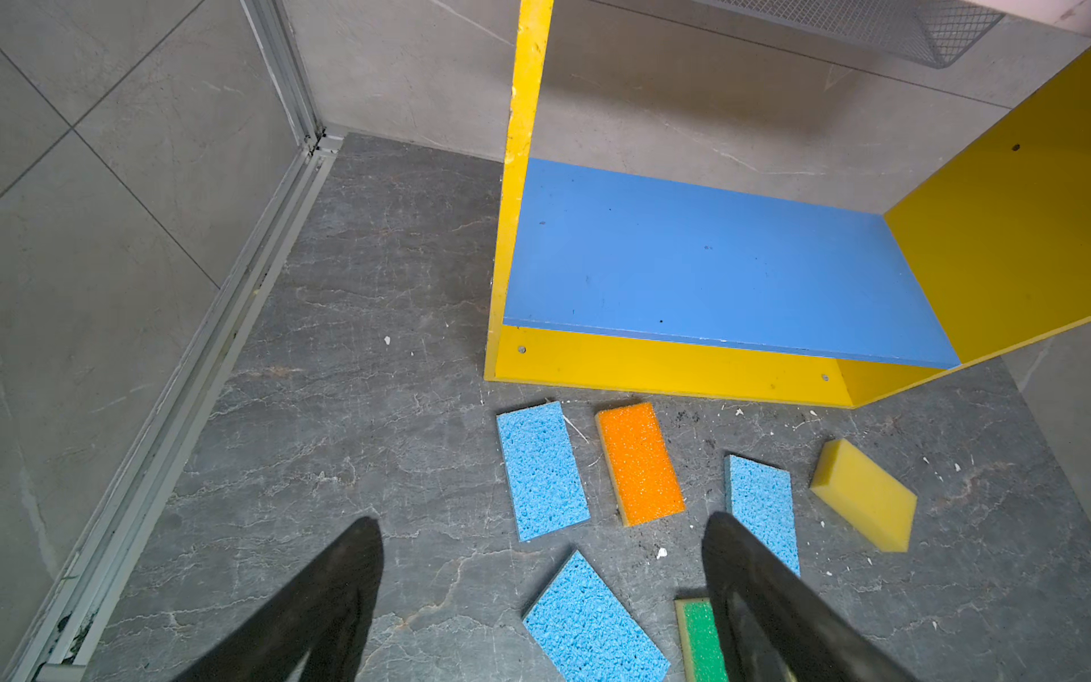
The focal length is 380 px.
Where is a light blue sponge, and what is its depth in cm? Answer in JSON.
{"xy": [759, 484], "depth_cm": 44.0}
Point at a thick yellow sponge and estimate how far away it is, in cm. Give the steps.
Location: (854, 486)
Endpoints: (847, 520), (886, 472)
Apparent span = sqrt((886 - 847)^2 + (520 - 472)^2) = 62 px
Real span ≈ 7.4 cm
Distance from the camera = focal length * real span / apparent span = 380 * 7.4 / 62 = 45.4 cm
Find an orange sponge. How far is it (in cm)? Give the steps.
Location: (638, 460)
Endpoints: (609, 470), (668, 454)
Apparent span = sqrt((668 - 609)^2 + (470 - 454)^2) = 61 px
Real span ≈ 7.1 cm
Distance from the camera = focal length * real span / apparent span = 380 * 7.1 / 61 = 44.2 cm
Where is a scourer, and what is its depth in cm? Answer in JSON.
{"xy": [702, 655], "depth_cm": 35.0}
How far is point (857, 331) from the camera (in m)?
0.40
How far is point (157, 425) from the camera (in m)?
0.42
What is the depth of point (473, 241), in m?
0.55
